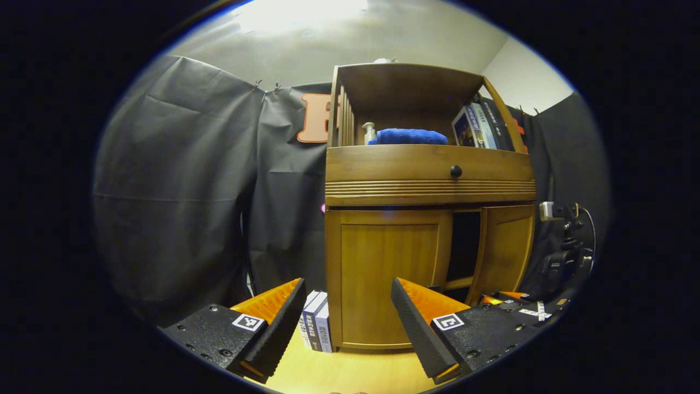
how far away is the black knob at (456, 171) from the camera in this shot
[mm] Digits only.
293

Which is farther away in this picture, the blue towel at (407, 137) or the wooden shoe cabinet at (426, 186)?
blue towel

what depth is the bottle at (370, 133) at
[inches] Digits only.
23.2

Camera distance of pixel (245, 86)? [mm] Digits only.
594

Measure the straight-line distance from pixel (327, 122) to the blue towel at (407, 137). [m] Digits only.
0.553

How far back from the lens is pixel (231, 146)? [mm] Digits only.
550

